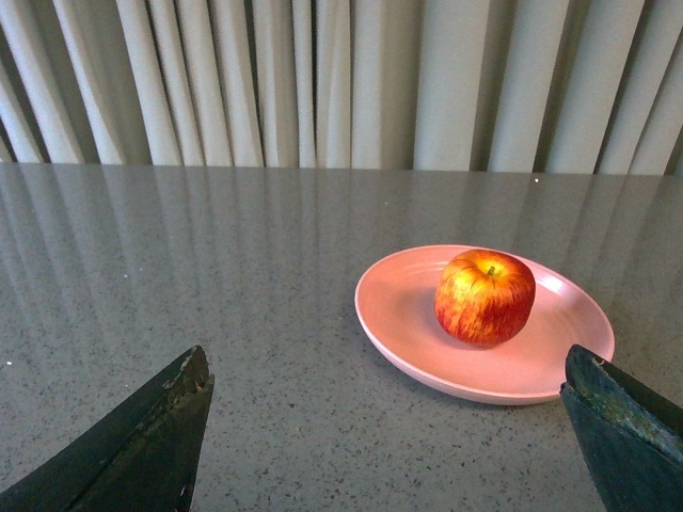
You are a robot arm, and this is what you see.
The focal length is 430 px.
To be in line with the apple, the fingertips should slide 91 mm right.
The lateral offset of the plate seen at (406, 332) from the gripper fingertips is 43 mm right.
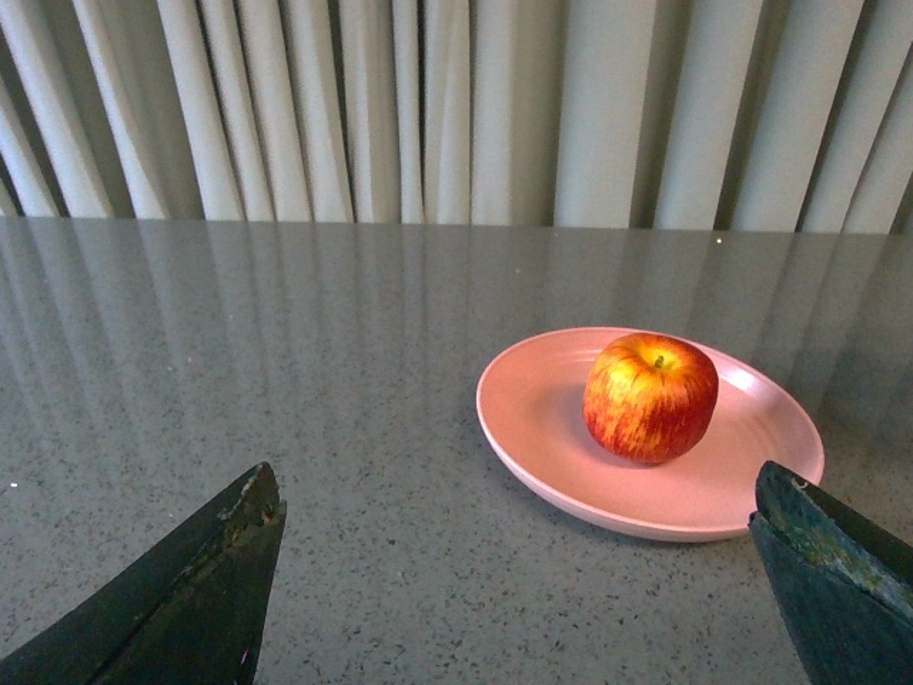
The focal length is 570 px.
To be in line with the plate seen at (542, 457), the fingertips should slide 42 mm right.
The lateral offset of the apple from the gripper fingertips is 92 mm right.
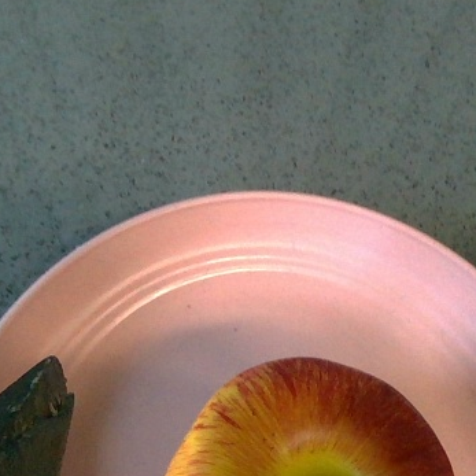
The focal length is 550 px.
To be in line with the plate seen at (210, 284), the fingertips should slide 19 mm left.
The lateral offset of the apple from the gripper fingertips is 8 mm right.
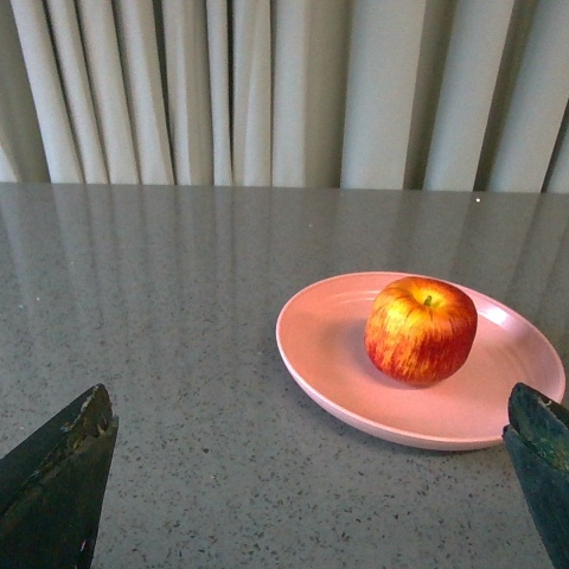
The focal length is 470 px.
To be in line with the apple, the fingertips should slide 92 mm right.
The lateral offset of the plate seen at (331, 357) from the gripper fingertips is 45 mm right.
